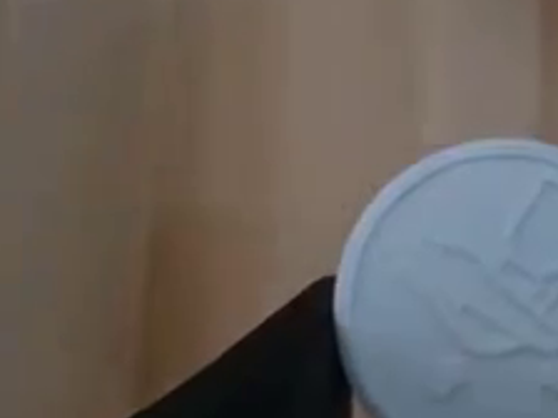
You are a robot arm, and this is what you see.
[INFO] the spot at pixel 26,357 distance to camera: 294mm
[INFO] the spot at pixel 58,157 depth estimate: 304mm
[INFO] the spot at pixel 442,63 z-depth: 275mm
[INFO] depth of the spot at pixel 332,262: 273mm
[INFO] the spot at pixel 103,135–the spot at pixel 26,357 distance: 80mm
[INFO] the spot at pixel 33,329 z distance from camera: 295mm
